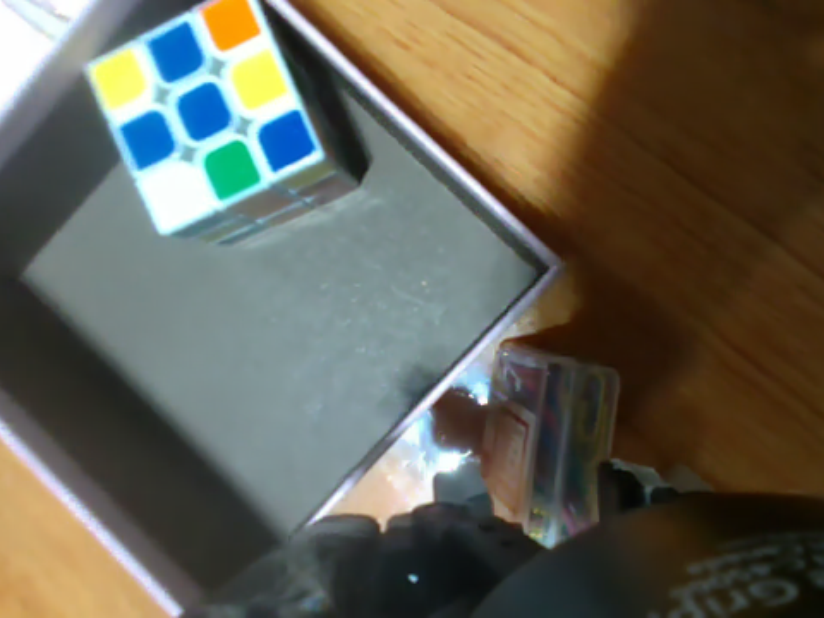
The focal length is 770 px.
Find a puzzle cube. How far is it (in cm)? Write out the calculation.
Pixel: (224, 136)
Opposite edges: (130, 170), (305, 83)
Apparent size = sqrt((305 - 130)^2 + (170 - 83)^2) = 195 px
Actual size ≈ 5.7 cm
Distance from the camera = focal length * actual size / apparent size = 770 * 5.7 / 195 = 22.5 cm
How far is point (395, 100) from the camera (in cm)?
27.6
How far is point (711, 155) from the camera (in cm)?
26.4
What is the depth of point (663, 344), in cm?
26.8
